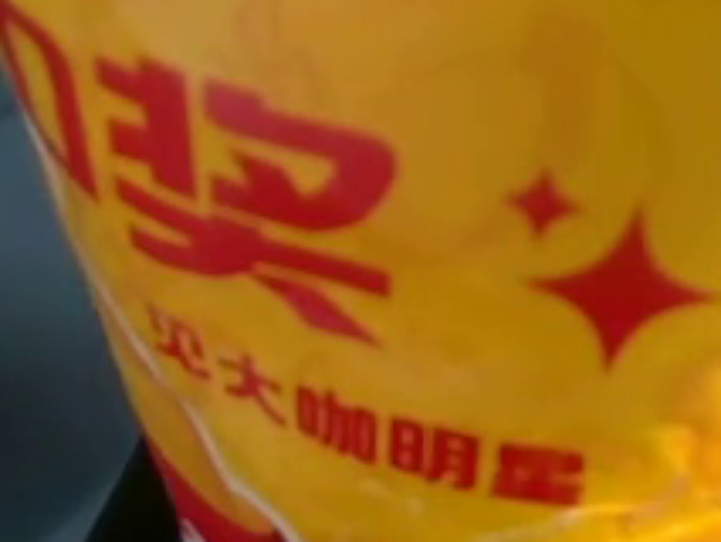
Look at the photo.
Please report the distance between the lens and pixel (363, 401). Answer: 1.9 inches
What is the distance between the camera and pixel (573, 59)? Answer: 1.4 inches
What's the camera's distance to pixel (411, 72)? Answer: 1.5 inches
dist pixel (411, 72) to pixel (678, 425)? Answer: 0.8 inches
